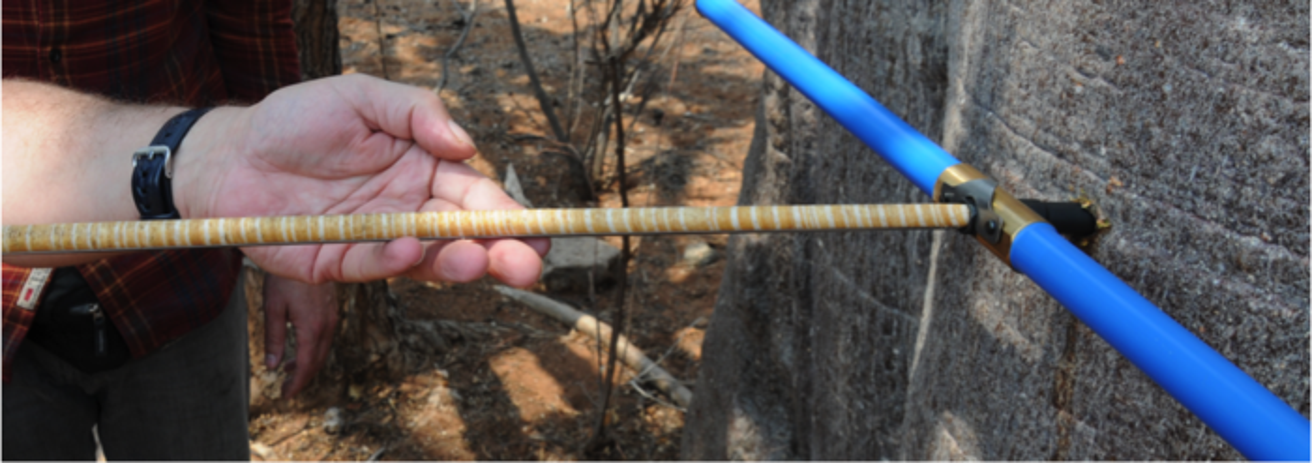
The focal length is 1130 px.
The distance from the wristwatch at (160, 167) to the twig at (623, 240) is 23 inches.
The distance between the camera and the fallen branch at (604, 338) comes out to 62 inches.
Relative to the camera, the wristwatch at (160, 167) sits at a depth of 27 inches.
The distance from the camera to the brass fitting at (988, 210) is 20 inches.
